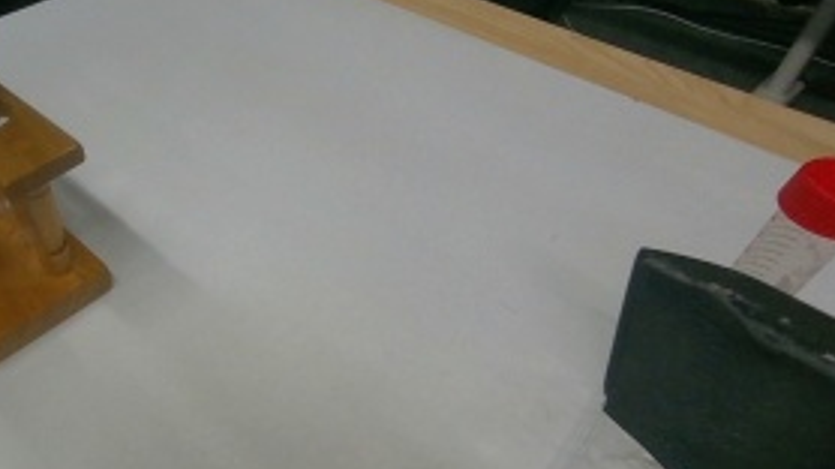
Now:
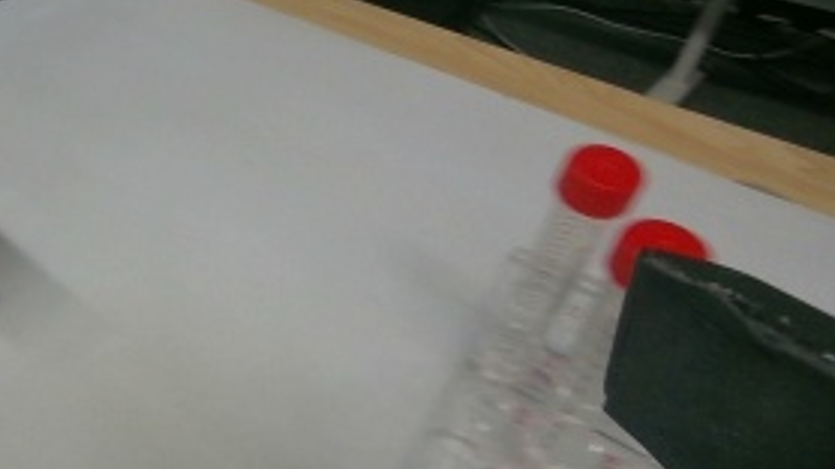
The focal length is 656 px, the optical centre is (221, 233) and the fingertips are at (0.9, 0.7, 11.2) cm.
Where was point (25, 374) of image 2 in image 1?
[147, 360]
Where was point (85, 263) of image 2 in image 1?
[203, 250]
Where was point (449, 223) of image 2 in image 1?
[581, 232]
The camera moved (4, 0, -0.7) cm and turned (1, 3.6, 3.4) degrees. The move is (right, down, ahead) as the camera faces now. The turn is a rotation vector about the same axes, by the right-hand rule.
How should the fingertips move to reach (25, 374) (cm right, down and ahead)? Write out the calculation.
Match in image 1: (147, 360)
Lens distortion: small
Corrected for the turn = (147, 360) rotated by (-1, -3.6, -3.4) degrees = (113, 379)
Shift in x = 113 - 25 = 88 px
Pixels from centre = 113 - 221 = -108 px
Depth = (focal length · move right - pixels from centre · move ahead) / shift = (656 · 4 - (-108) · (-0.7)) / 88 = (2624 - 75.6) / 88 = 2548.4 / 88 = 29.0 cm
Right of the camera = (x - centre x) · depth / focal length = (25 - 221) · 29.0 / 656 = -8.7 cm
Down from the camera = (y - centre y) · depth / focal length = (374 - 233) · 29.0 / 656 = 6.2 cm
Offset = (right, down, depth) - fingertips = (-8.7, 6.2, 29.0) - (0.9, 0.7, 11.2) = (-9.6, 5.5, 17.8) cm
Would closing now pinch that exact spot? no
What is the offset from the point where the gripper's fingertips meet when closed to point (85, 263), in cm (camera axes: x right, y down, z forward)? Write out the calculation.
Match in image 1: (203, 250)
Lens distortion: small
Corrected for the turn = (203, 250) rotated by (-1, -3.6, -3.4) degrees = (163, 264)
Shift in x = 163 - 85 = 78 px
Pixels from centre = 163 - 221 = -58 px
Depth = (focal length · move right - pixels from centre · move ahead) / shift = (656 · 4 - (-58) · (-0.7)) / 78 = (2624 - 40.6) / 78 = 2583.4 / 78 = 33.1 cm
Right of the camera = (x - centre x) · depth / focal length = (85 - 221) · 33.1 / 656 = -6.9 cm
Down from the camera = (y - centre y) · depth / focal length = (263 - 233) · 33.1 / 656 = 1.5 cm
Offset = (right, down, depth) - fingertips = (-6.9, 1.5, 33.1) - (0.9, 0.7, 11.2) = (-7.8, 0.8, 21.9) cm
Would closing now pinch that exact spot? no
